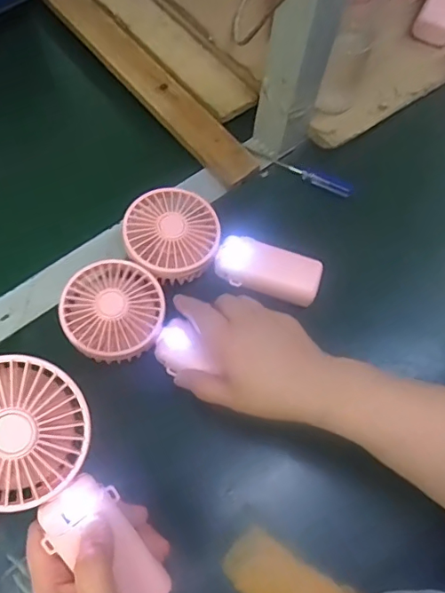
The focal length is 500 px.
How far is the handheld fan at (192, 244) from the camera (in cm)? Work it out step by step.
Edge pixels: (127, 208), (308, 306)
True size across the line of sight ≈ 18.9 cm
Apparent size = √((308 − 127)² + (306 − 208)²) = 206 px
Distance from the camera = focal length × true size ÷ apparent size = 500 × 18.9 ÷ 206 = 45.9 cm
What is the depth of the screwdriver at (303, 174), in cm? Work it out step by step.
Edge pixels: (244, 147), (352, 191)
True size across the line of sight ≈ 12.2 cm
Apparent size = √((352 − 244)² + (191 − 147)²) = 117 px
Distance from the camera = focal length × true size ÷ apparent size = 500 × 12.2 ÷ 117 = 52.1 cm
